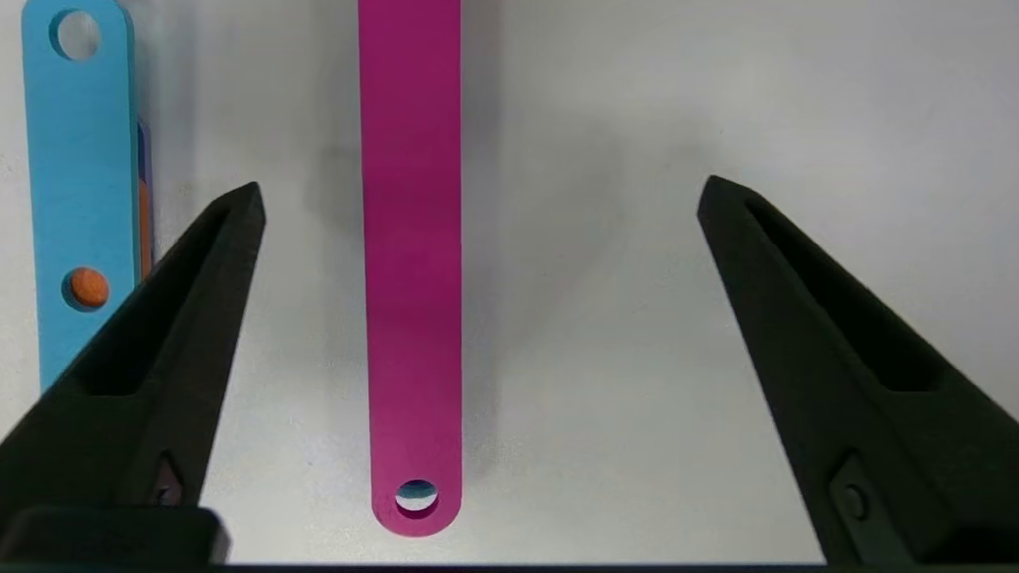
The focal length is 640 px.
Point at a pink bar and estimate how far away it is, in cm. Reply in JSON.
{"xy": [409, 6], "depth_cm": 12.3}
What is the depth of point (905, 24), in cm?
14.0
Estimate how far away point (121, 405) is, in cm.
7.9
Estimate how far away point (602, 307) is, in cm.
14.7
